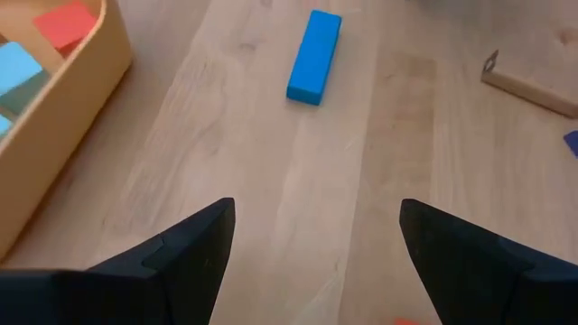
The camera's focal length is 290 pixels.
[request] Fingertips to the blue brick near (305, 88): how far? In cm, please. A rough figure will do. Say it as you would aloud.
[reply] eleven centimetres
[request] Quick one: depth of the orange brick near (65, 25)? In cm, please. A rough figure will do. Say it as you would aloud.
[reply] eighteen centimetres
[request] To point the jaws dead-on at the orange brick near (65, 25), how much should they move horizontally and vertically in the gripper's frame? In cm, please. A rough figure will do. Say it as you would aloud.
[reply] left: fifteen centimetres; up: eight centimetres
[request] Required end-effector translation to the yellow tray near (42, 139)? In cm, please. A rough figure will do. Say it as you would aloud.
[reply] left: thirteen centimetres; up: two centimetres; forward: four centimetres
